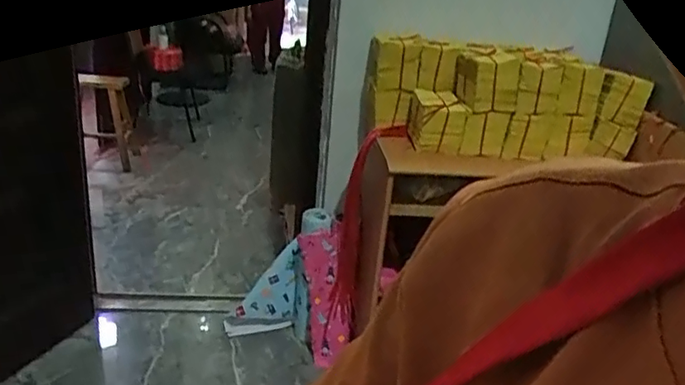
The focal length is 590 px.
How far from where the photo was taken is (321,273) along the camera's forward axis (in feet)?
6.588

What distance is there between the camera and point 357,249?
198.5cm

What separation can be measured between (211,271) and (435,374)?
2.453 meters

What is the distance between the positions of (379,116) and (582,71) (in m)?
0.601

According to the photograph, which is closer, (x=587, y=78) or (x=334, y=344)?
(x=587, y=78)

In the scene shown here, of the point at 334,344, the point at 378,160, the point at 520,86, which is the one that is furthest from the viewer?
the point at 334,344

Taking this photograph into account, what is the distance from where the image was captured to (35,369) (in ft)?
6.204

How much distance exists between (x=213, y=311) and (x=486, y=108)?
4.580 ft

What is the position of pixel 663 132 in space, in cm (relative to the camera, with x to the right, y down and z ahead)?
(89.3, -16.8, 163.1)

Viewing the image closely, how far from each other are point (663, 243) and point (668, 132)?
1.673 meters

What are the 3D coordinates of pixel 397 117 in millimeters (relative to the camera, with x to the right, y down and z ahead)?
(173, -232, 1826)

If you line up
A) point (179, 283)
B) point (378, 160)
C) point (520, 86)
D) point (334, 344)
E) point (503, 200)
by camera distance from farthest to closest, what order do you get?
point (179, 283) > point (334, 344) > point (378, 160) > point (520, 86) > point (503, 200)

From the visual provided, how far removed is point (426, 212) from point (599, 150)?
539 mm

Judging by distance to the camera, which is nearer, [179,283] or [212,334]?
[212,334]

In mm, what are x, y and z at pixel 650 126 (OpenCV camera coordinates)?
(877, -189, 1667)

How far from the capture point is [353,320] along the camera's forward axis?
6.818ft

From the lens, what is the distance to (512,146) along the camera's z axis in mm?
1703

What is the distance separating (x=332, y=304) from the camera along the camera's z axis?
2.038 m

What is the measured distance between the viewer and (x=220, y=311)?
2375 mm

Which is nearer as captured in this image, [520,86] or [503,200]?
[503,200]

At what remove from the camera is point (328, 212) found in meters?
2.016

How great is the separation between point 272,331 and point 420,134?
1.001 metres

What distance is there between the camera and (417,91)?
1.792 meters
